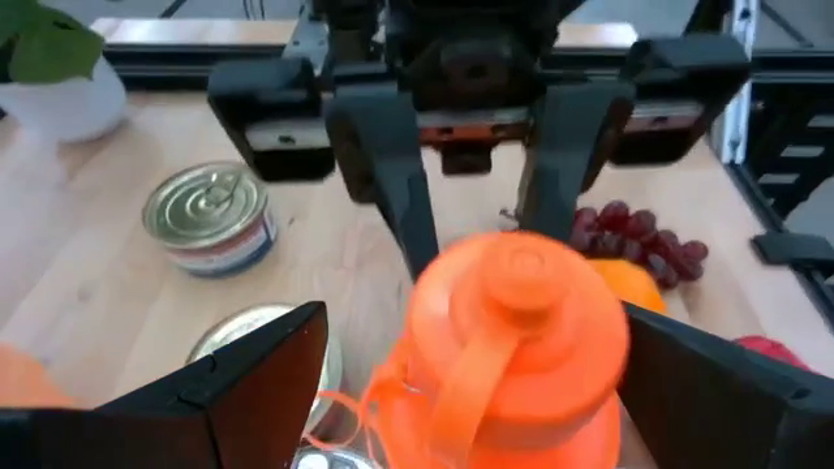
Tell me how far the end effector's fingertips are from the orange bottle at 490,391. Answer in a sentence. The orange bottle at 490,391 is located 0.039 meters from the end effector's fingertips.
